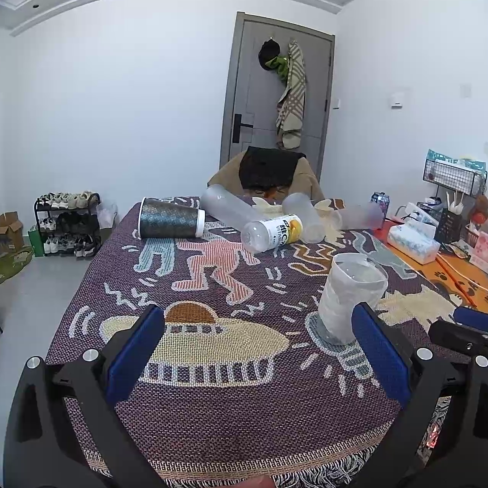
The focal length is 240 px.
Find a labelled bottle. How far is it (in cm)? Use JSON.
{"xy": [262, 235], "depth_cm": 44.6}
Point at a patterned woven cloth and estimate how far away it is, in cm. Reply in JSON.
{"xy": [245, 389], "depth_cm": 20.3}
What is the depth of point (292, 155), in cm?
113.9
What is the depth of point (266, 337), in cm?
27.3
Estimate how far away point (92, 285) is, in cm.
28.7
